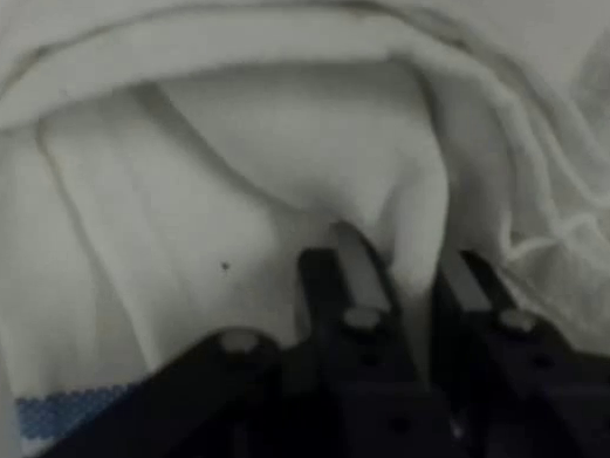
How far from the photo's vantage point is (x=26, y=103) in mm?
161

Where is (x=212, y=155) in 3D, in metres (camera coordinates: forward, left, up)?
(0.173, 0.019, 0.015)

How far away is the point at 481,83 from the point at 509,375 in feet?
0.207

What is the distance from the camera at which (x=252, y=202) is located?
176mm

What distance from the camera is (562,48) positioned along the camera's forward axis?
0.566 feet

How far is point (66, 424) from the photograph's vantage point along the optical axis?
0.183m

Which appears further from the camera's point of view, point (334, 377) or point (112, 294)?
point (112, 294)

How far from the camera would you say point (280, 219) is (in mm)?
177

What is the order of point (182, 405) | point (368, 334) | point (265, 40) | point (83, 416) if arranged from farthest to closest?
point (83, 416) > point (265, 40) > point (368, 334) > point (182, 405)

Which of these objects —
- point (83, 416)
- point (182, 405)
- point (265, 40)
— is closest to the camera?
point (182, 405)

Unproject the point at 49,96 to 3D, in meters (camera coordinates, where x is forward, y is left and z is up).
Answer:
(0.162, 0.049, 0.026)

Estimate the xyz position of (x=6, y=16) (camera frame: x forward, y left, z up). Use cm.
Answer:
(15.8, 5.7, 4.1)

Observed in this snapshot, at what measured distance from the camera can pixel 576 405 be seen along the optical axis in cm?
10.7

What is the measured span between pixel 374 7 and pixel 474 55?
0.070 ft

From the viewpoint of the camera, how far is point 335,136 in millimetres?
169

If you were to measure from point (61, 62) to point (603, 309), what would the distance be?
0.113 meters

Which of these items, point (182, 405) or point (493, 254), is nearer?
point (182, 405)

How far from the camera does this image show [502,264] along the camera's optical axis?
0.549 feet

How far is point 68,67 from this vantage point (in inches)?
6.32

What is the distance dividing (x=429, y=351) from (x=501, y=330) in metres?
0.022

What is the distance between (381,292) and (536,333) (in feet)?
0.083

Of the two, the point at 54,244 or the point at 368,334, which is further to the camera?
the point at 54,244

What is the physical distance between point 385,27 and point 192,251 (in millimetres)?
59
